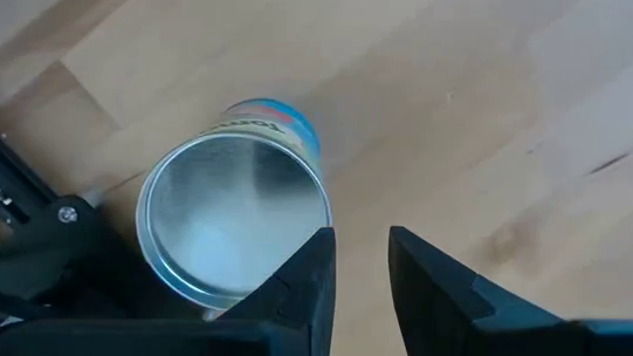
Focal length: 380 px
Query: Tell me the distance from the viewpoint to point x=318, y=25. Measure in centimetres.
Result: 21
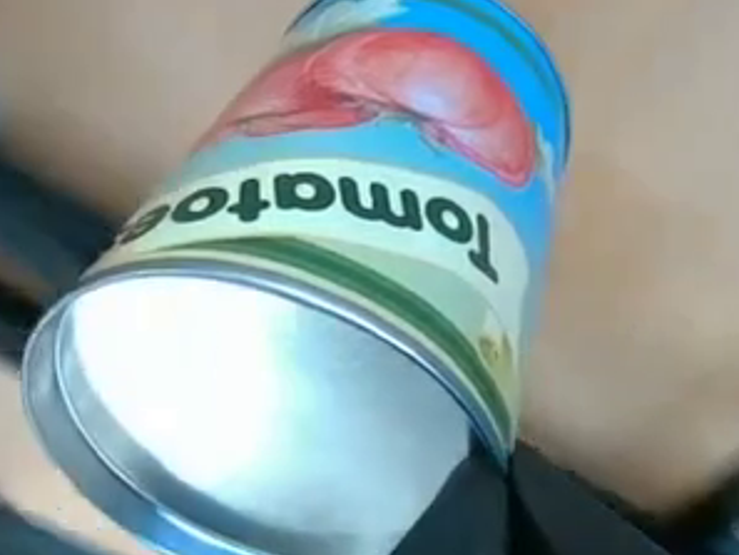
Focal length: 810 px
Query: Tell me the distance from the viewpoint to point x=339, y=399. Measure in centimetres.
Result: 12
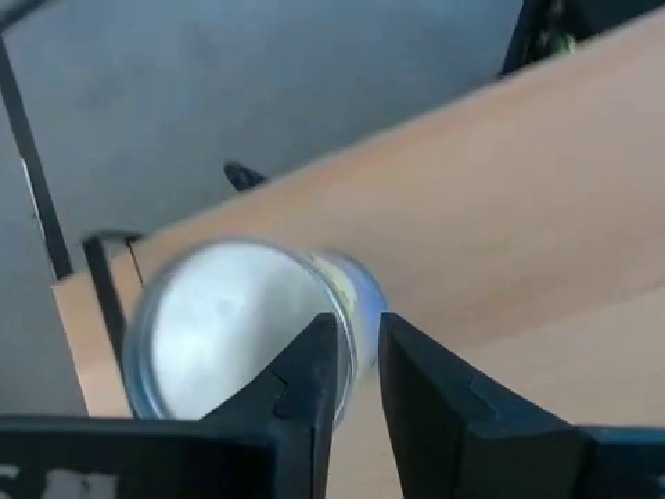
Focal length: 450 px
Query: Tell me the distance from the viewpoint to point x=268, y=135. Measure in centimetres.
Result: 123
